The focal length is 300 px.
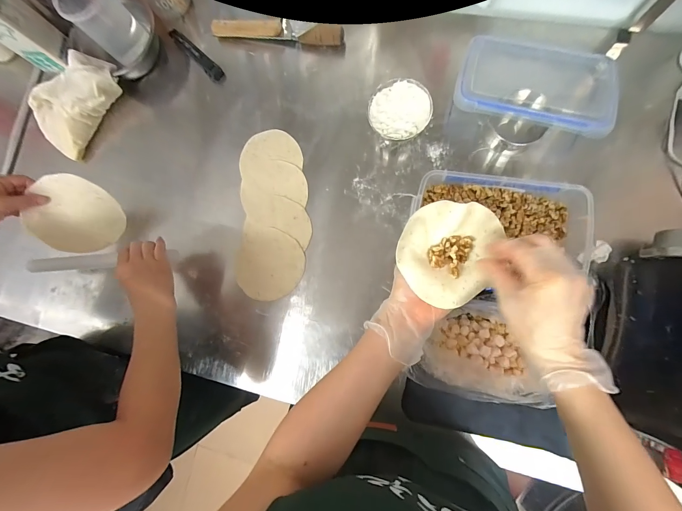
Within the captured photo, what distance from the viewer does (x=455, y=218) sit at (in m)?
0.37

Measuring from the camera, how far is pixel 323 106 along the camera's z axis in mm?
613

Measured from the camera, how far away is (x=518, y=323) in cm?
29.3

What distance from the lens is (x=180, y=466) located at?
1292mm

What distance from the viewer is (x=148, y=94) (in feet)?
2.29

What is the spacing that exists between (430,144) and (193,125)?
586mm

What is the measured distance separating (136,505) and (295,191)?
64.1 centimetres

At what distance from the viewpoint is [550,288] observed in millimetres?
276

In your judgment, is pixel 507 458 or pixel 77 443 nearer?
pixel 77 443

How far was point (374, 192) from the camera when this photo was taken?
580 mm

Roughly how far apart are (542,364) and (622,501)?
114mm

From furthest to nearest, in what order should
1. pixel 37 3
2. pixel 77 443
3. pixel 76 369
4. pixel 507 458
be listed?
pixel 507 458
pixel 37 3
pixel 76 369
pixel 77 443

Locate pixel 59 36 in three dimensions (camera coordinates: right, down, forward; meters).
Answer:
(-0.586, -0.457, 0.635)

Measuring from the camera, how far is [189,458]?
1.32 meters

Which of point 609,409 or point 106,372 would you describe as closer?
point 609,409

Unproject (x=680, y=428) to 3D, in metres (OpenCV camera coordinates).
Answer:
(0.534, 0.273, 0.478)

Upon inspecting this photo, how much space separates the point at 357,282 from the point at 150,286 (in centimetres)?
34.6

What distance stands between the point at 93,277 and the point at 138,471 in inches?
18.50

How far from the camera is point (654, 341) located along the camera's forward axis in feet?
1.66

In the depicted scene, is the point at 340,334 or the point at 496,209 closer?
the point at 496,209

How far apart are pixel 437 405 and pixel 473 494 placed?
15.9cm

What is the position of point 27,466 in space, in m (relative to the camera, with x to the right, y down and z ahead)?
(-0.289, 0.195, 0.281)

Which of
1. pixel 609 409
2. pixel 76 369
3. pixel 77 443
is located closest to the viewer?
pixel 609 409
